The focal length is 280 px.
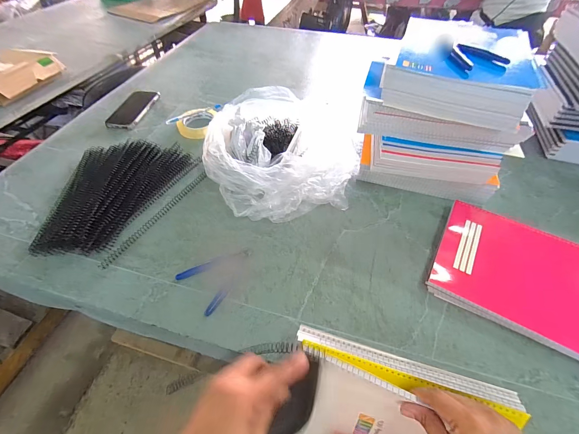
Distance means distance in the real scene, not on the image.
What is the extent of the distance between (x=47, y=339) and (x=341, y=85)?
1.517 meters

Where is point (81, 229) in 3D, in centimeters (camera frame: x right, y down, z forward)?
(-35.1, 2.1, 47.0)

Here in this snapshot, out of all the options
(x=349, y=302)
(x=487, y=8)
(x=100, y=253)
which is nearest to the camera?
(x=349, y=302)

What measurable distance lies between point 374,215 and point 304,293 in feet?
0.681

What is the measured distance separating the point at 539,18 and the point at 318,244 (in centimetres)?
190.3

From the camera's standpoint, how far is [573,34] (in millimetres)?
584

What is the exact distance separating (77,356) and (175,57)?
1.237 metres

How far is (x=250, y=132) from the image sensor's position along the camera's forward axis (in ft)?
1.863

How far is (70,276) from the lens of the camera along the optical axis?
45.3cm

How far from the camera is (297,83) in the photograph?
0.910 meters

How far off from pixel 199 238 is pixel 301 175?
0.727 ft

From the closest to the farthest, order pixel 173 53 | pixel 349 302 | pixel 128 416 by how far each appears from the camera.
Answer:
pixel 349 302 → pixel 173 53 → pixel 128 416

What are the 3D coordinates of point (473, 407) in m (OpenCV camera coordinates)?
(0.170, 0.177, 0.256)

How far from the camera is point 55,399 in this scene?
3.523 ft

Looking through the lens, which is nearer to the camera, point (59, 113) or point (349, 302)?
point (349, 302)

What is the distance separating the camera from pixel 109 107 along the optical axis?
31.64 inches

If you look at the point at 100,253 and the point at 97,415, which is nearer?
the point at 100,253

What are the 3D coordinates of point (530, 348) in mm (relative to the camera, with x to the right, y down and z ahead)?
(329, 180, 377)

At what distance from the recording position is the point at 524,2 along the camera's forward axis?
1325 mm

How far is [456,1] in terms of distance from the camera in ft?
5.535

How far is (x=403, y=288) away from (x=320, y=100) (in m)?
0.585

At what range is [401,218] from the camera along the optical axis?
52.0 cm

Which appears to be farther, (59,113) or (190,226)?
(59,113)
